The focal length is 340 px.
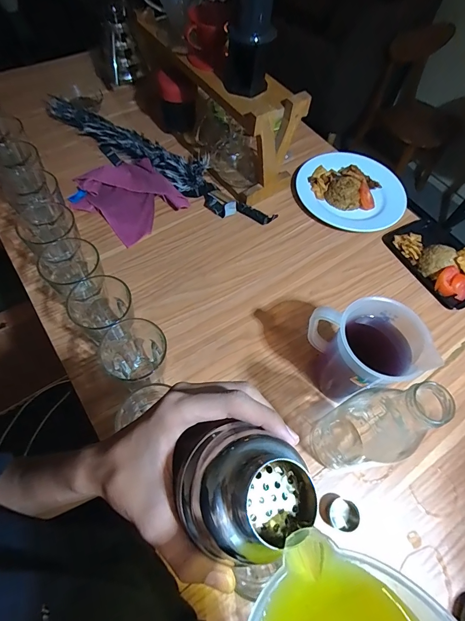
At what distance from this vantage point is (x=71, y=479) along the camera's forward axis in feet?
0.834

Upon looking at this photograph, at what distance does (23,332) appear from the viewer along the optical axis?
1.121 meters

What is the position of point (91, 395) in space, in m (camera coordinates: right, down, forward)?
(-0.227, 0.137, 0.543)

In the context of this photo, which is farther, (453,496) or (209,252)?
(209,252)

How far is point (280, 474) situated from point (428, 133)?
7.707 ft

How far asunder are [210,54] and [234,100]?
10.2cm

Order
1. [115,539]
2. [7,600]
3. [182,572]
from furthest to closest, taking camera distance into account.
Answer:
[115,539] → [7,600] → [182,572]

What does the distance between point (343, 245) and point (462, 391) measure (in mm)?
356

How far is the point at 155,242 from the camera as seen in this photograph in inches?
27.61

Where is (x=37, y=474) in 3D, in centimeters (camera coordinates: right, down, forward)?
(-17.8, 14.9, 30.7)

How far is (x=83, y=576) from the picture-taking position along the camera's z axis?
0.294 metres

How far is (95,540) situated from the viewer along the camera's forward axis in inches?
13.69

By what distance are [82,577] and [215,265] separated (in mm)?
520

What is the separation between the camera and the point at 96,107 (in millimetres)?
930

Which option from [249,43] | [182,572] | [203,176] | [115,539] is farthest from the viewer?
[203,176]

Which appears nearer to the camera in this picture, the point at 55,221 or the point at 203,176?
the point at 55,221

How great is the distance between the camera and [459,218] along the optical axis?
223.4cm

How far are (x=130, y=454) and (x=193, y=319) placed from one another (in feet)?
1.314

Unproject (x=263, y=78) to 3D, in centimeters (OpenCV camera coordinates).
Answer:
(5.8, -43.8, 63.6)

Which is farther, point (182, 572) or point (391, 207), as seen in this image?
point (391, 207)

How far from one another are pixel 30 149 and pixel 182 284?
41.2 centimetres

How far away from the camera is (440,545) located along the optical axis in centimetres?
47.5

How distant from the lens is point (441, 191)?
2.378m
